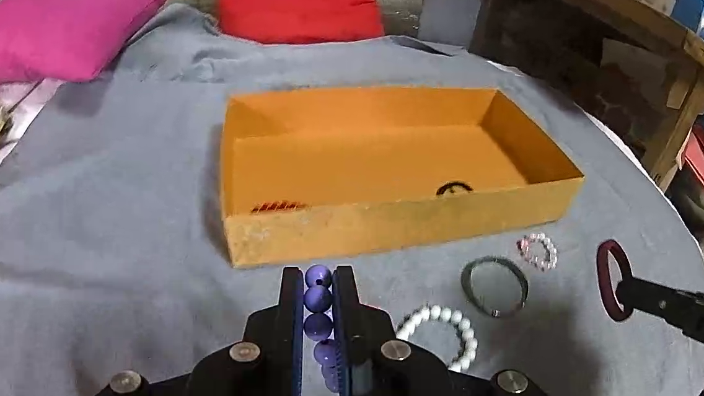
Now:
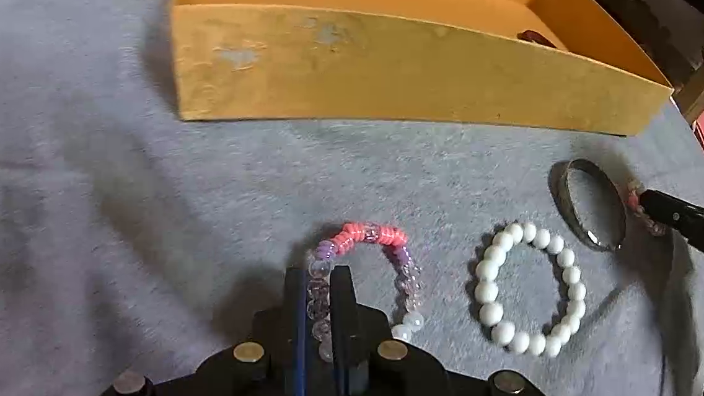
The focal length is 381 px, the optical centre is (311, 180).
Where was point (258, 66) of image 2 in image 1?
[271, 238]
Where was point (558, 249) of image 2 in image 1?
[458, 319]
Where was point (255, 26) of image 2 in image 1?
[266, 222]
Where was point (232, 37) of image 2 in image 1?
[257, 227]
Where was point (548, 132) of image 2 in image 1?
[469, 241]
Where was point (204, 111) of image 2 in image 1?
[245, 261]
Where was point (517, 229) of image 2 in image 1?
[425, 311]
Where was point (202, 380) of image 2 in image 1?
on the gripper
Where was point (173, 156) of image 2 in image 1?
[231, 286]
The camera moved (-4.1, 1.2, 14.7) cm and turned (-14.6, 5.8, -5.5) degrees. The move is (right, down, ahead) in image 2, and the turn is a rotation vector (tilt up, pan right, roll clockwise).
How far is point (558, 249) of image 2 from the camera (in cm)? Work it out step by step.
Match in image 1: (458, 319)
Lens distortion: too large to triangulate
Depth ≈ 15.6 cm
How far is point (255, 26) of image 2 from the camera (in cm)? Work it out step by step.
Match in image 1: (266, 222)
Lens distortion: too large to triangulate
Depth ≈ 13.5 cm
